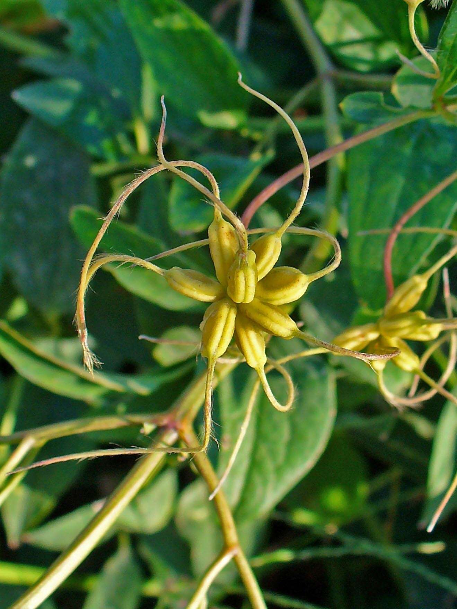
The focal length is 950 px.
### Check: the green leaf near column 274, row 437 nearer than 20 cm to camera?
Yep.

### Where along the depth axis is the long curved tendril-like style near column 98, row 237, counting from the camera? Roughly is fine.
Seen from the camera, the long curved tendril-like style near column 98, row 237 lies at a depth of 9 cm.

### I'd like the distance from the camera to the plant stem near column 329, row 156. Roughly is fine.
The depth of the plant stem near column 329, row 156 is 11 cm.

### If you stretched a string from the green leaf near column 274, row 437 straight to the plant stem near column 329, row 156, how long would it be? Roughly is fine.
The green leaf near column 274, row 437 and the plant stem near column 329, row 156 sit about 4 cm from each other.

